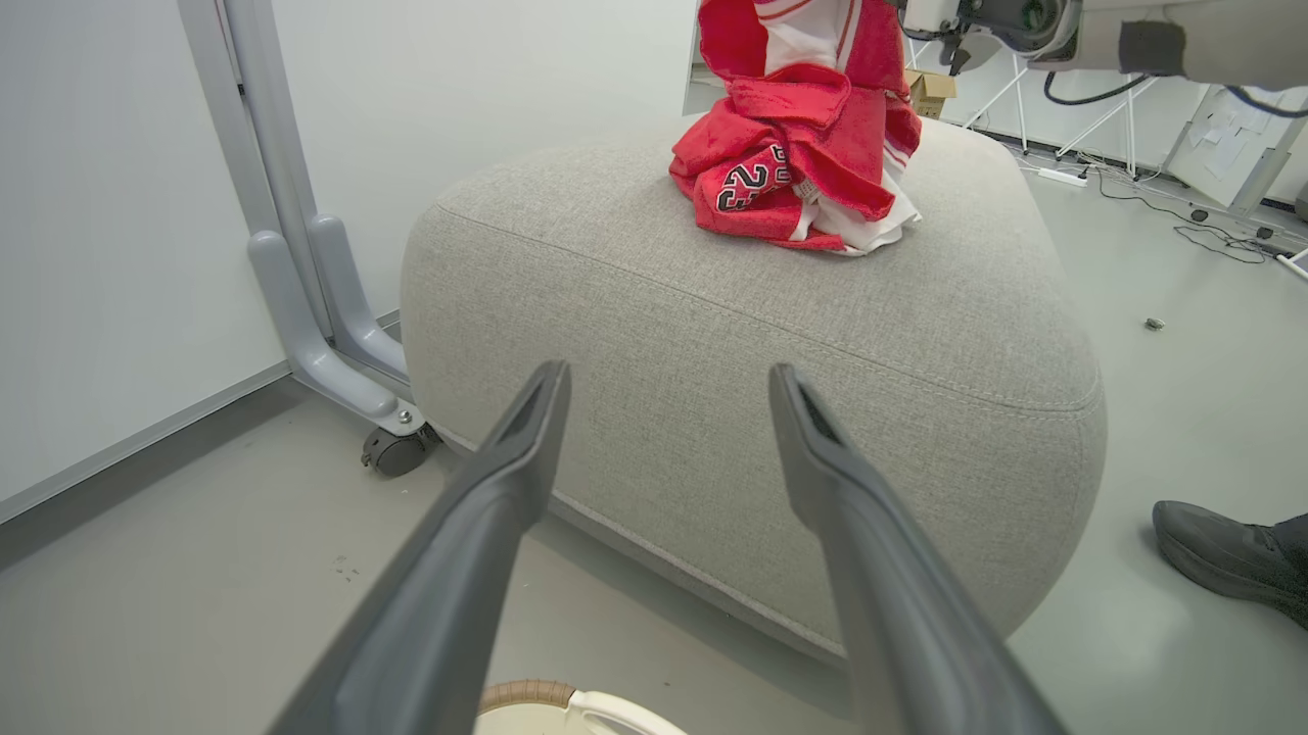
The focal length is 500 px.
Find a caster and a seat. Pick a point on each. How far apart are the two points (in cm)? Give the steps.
Caster: pixel (393, 448), depth ≈ 55.5 cm
Seat: pixel (714, 336), depth ≈ 31.4 cm
Gap in the image plane ≈ 35.0 cm
Depth gap = 55.5 - 31.4 = 24.1 cm
Distance = √(gap in the image plane² + depth gap²) = √(35.0² + 24.1²) = 42.5 cm
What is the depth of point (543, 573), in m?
0.50
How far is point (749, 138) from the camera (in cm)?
33.4
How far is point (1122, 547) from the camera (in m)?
0.60
